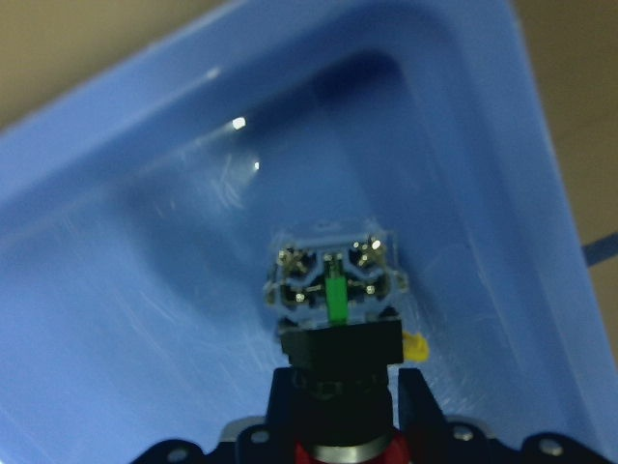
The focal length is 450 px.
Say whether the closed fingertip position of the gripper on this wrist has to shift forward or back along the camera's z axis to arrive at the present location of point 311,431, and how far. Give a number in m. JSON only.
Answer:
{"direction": "back", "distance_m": 0.040}

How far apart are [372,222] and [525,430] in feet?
0.450

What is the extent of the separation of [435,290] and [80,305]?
0.149 metres

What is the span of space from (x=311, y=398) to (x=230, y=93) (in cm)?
10.7

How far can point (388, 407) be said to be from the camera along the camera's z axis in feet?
0.420

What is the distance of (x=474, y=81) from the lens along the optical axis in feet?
0.536

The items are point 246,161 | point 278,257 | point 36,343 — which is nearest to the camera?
point 278,257

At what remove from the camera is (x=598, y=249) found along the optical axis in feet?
0.641

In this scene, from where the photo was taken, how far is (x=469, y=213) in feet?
0.596

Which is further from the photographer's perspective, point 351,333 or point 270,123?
point 270,123

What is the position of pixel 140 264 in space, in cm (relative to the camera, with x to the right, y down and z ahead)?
(-6.9, 1.2, 18.2)

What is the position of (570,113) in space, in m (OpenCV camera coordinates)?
(0.102, -0.047, 0.176)

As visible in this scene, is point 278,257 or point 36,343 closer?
point 278,257

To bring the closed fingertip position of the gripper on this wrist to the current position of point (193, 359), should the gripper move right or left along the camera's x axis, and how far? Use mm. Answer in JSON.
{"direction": "left", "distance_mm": 65}

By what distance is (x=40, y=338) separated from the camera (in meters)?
0.190

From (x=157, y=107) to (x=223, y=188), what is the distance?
0.121ft

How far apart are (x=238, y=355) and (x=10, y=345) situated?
0.097 meters

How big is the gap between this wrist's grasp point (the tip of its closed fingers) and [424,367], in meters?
0.060

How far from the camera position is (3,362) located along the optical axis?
193mm

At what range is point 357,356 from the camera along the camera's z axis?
0.130m

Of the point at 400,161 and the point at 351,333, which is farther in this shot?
the point at 400,161

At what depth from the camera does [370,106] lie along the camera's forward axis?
6.52 inches

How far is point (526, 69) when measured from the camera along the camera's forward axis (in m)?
0.163

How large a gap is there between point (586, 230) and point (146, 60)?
0.620 ft

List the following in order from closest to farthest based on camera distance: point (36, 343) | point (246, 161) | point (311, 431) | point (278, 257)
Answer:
point (311, 431) < point (278, 257) < point (246, 161) < point (36, 343)

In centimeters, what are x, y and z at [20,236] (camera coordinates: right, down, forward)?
(-11.4, 0.1, 17.5)

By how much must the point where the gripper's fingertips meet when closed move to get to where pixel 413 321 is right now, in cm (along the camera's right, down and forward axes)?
(3.3, -1.9, 3.7)
